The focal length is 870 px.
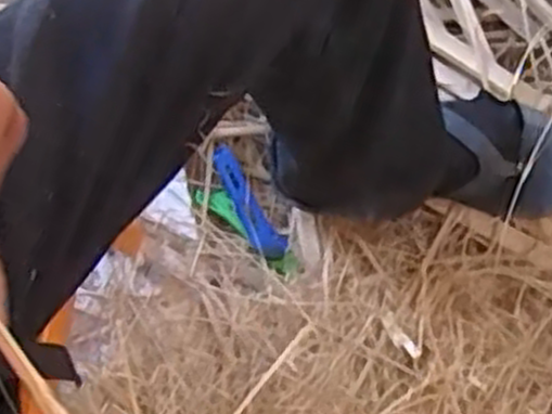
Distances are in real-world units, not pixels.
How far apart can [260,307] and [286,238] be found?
80mm

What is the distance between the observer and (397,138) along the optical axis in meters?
0.755

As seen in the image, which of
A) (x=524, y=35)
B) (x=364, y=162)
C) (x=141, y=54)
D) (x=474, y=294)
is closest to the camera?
(x=141, y=54)

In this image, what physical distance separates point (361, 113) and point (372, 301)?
0.699 feet

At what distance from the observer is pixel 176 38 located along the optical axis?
0.513m

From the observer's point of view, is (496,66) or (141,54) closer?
(141,54)

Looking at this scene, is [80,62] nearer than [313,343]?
Yes

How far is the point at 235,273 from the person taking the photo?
2.906 ft

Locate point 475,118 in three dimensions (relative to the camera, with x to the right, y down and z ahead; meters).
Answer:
(0.200, -0.089, 0.878)

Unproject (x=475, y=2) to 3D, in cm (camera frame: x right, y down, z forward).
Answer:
(22.1, -22.6, 96.7)

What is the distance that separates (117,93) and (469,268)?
472 mm

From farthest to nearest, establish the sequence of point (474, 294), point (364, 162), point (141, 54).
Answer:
point (474, 294) > point (364, 162) > point (141, 54)

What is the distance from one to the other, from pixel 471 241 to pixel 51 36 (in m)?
0.516

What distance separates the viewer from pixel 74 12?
1.686 ft

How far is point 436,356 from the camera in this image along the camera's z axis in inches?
32.24

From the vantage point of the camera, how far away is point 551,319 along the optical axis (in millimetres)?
846

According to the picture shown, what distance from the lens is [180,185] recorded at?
3.027 ft

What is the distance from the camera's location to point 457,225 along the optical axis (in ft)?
2.936

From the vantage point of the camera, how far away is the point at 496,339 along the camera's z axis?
0.840 meters

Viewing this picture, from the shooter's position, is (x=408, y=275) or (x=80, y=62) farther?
(x=408, y=275)

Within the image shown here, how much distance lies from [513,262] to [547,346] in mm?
89

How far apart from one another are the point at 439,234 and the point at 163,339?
300 mm

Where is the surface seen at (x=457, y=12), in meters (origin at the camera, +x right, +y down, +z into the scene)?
(0.201, -0.217, 0.972)
